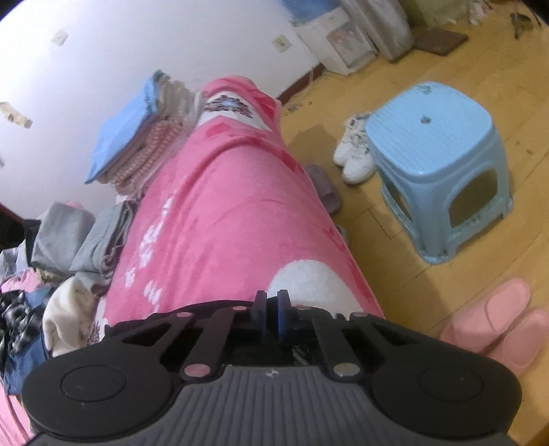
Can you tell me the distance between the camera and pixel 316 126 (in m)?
1.082

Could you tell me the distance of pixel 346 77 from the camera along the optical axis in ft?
3.680

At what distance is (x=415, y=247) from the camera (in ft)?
1.807

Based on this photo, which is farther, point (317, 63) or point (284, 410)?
point (317, 63)

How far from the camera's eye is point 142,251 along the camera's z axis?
332 mm

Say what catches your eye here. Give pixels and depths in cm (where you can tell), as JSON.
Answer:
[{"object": "light blue plastic stool", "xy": [435, 165], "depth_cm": 34.8}, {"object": "black garment", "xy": [220, 305]}]

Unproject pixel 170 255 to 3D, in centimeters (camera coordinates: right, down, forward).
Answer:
(-10.9, 2.1, 26.2)

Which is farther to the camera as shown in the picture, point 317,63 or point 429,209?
point 317,63

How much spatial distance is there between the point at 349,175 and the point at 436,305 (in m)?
0.464

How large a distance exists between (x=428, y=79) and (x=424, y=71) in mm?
75

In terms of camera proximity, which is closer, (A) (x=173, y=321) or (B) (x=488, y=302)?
(A) (x=173, y=321)

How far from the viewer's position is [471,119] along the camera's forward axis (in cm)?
32.1

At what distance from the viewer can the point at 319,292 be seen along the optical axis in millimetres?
187

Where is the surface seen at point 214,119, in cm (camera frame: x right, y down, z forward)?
(-10.9, -22.0, 44.4)

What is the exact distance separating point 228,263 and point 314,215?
5.41 inches

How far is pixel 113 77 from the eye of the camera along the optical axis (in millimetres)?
1013

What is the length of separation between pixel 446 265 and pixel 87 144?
1.818m

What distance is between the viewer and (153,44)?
964 millimetres
